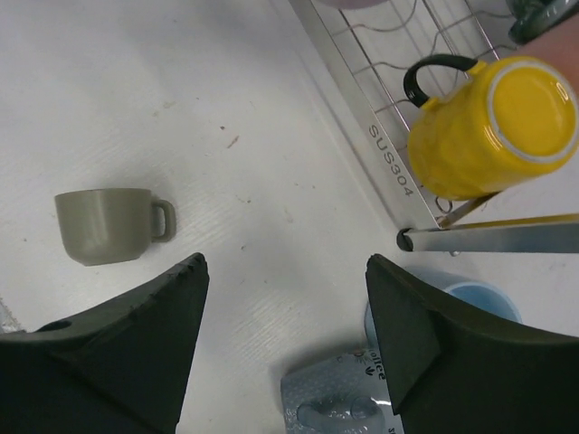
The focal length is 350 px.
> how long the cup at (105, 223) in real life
8.6 cm.
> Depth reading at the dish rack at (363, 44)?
35.6 cm.
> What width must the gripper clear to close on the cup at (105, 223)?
5.4 cm.
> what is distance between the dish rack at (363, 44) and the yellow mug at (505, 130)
19.3 cm.
